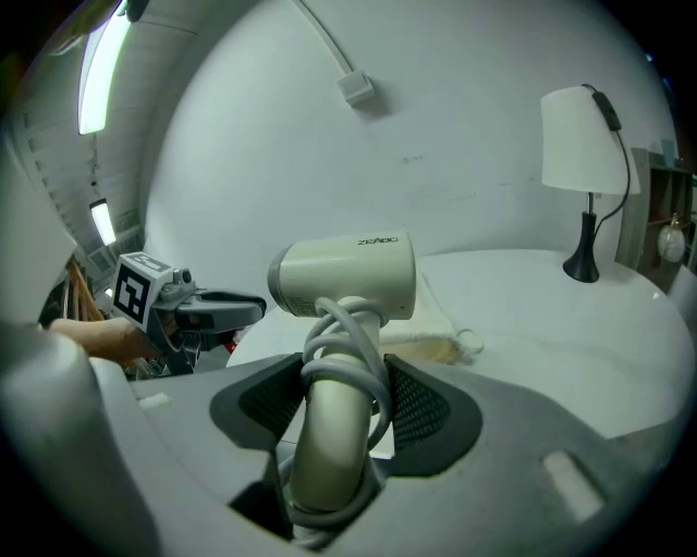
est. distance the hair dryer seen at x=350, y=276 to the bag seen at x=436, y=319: 22.8 cm.
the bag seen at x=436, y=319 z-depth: 26.2 cm.
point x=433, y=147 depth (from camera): 36.2 cm.
